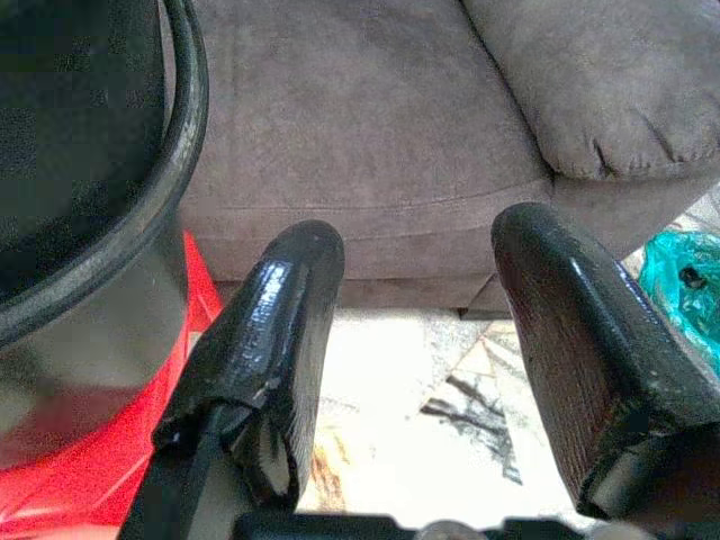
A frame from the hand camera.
pixel (176, 507) depth from viewpoint: 5.8 centimetres
camera distance pixel (496, 146) minus pixel (295, 318): 50.8 centimetres
depth at pixel (608, 174): 53.1 centimetres
pixel (698, 239) camera depth: 83.2 centimetres
pixel (443, 384) to pixel (581, 439) depth separation: 77.0 centimetres
distance from pixel (443, 384) to pixel (176, 507): 82.1 centimetres
